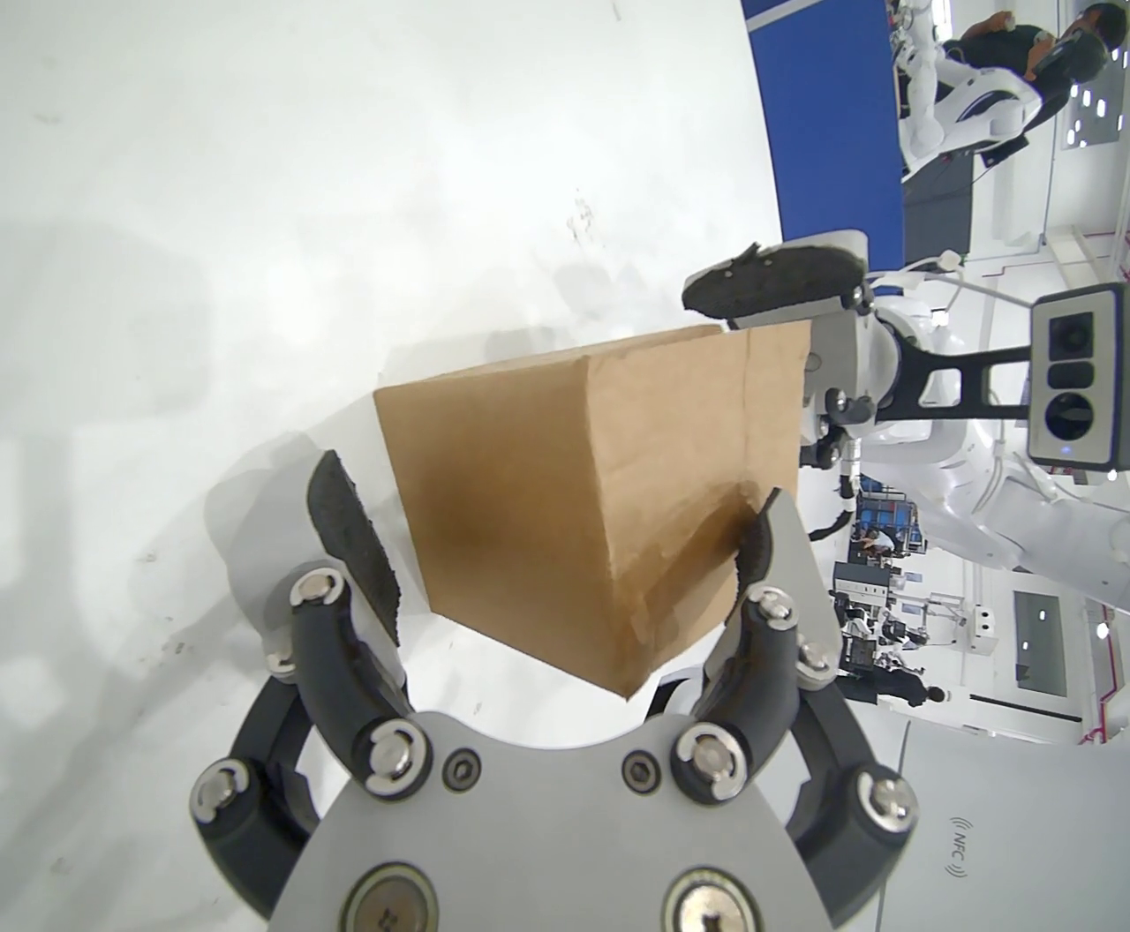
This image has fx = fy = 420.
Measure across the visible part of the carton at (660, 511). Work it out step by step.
Physical size: about 12.8 cm
Endpoints: (417, 556), (796, 487)
Size in pixels = sqrt((796 - 417)^2 + (556 - 487)^2) = 385 px
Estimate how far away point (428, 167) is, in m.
0.14
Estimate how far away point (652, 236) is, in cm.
26.1
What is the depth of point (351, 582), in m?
0.09
